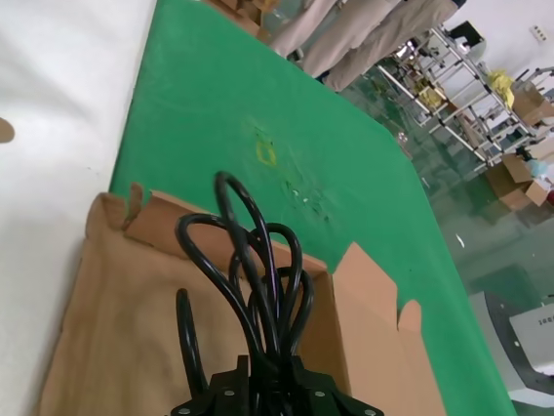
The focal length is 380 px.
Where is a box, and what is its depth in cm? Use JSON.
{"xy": [511, 182], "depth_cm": 453.7}
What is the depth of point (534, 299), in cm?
334.4
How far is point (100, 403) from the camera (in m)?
0.23
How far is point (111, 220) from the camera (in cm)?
27.4
